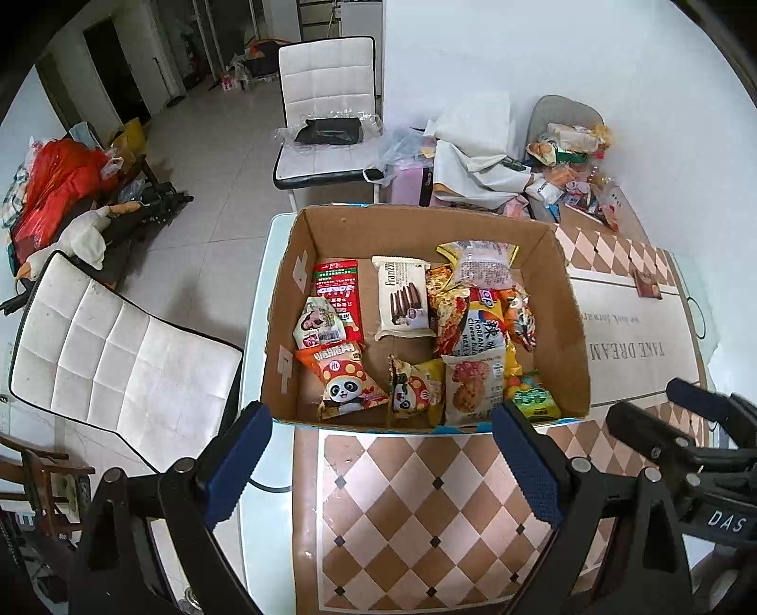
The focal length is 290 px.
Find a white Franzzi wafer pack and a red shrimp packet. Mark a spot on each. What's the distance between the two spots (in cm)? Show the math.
White Franzzi wafer pack: pixel (403, 302), depth ≈ 35.7 cm
Red shrimp packet: pixel (335, 278), depth ≈ 38.9 cm
Gap across the image ≈ 9.6 cm
Depth gap = 38.9 − 35.7 = 3.2 cm
Total distance = √(gap across the image² + depth gap²) = √(9.6² + 3.2²) = 10.1 cm
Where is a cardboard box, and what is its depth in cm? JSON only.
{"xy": [330, 231], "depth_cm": 36.0}
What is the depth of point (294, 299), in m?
0.331
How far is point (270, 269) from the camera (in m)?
0.420
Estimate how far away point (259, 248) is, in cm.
127.2
